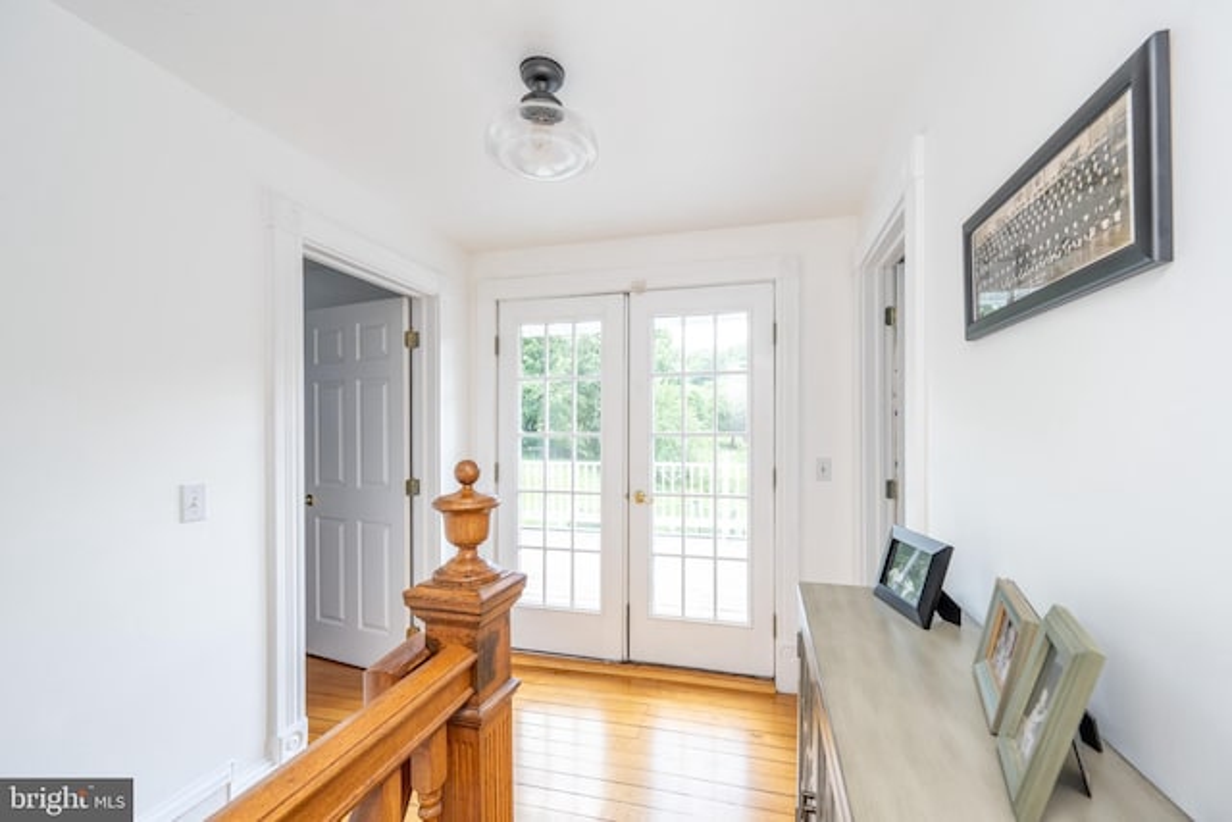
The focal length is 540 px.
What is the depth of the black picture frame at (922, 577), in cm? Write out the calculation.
Opposite edges: (922, 533), (922, 628)
Actual size ≈ 18.4 cm
Size in the image = 628 - 533 = 95 px
Depth = focal length · actual size / size in the image = 540 · 18.4 / 95 = 104.6 cm
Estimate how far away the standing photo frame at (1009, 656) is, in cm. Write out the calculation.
Opposite edges: (1024, 595), (988, 730)
Actual size ≈ 18.5 cm
Size in the image = √((1024 - 988)² + (730 - 595)²) = 140 px
Depth = focal length · actual size / size in the image = 540 · 18.5 / 140 = 71.4 cm
